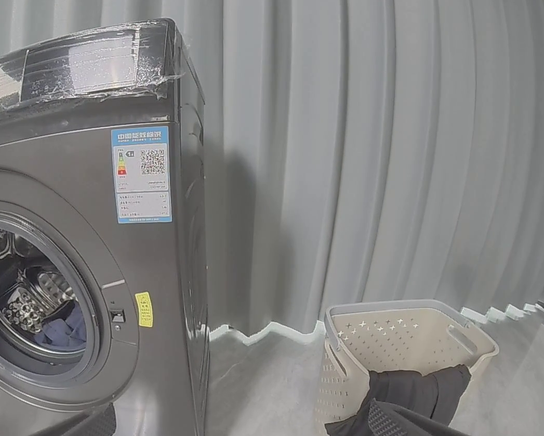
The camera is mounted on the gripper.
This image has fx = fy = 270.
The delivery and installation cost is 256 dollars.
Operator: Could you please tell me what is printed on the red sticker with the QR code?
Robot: That sticker is blue and white, not red.
Operator: What's the camera depth reading for the surface at (240,337) in centimeters?
Robot: 100.5cm
Operator: What's the difference between how far the surface at (33,361) is and how far the open washing machine at (50,216) is from the camera in centimeters?
Robot: 6.8cm
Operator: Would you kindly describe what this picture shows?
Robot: A front-loading appliance stands on the left in front of pale grey curtains, with a laundry container on the floor to the right.
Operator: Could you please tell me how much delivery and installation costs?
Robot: 256 dollars
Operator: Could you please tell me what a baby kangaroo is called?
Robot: A joey
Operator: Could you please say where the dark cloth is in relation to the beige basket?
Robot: The dark cloth is partly in the beige basket, hanging over its front edge.
Operator: ok so the surface at (204,34) and the surface at (195,92), which one is further away from the camera in this shot
Robot: the surface at (204,34)
Operator: Tell me the distance from the viewpoint to the surface at (247,34). Answer in centimeters.
Robot: 78.7cm
